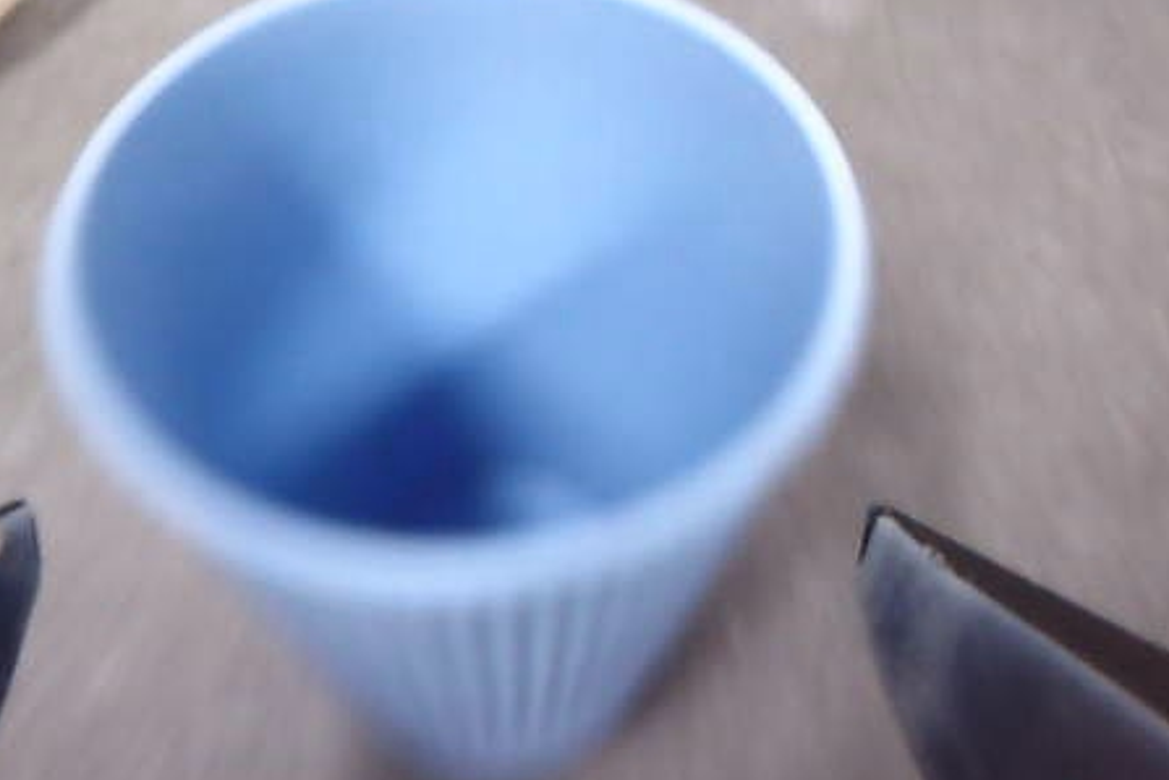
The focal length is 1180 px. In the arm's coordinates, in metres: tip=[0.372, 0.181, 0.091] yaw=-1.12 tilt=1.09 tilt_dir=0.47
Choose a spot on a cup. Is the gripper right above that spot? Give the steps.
Cup: pixel (461, 338)
Spot straight below the gripper: (460, 754)
Gap right in the image: about 0.000 m
Gap up in the image: about 0.047 m
Image right, in the arm's axes = (cos(yaw), sin(yaw)) = (cos(-1.12), sin(-1.12)) = (0.436, -0.900)
Image up, in the arm's axes = (-sin(yaw), cos(yaw)) = (0.900, 0.436)
Move = gap right * image right + gap up * image up = 0.000 * (0.436, -0.900) + 0.047 * (0.900, 0.436) = (0.042, 0.020) m
Target = tip + move = (0.372, 0.181) + (0.042, 0.020) = (0.414, 0.201) m
Distance to move = sqrt(0.042^2 + 0.020^2) = 0.047 m
Lined up (within 0.02 m)? 0.047 >= 0.02, so no
